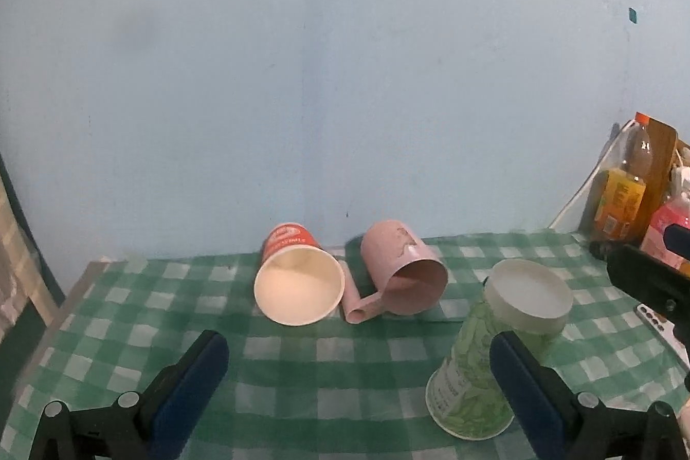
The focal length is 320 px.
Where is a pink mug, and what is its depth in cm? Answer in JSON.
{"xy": [409, 277], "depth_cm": 36.4}
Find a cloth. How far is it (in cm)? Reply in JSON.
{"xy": [318, 454], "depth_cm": 19.8}
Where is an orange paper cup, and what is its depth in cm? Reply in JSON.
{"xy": [301, 282], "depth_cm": 36.1}
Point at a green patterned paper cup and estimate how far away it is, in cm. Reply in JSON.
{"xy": [526, 298], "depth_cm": 16.8}
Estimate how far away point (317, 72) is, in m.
0.325
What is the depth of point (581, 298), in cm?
36.2
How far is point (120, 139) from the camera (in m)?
0.306
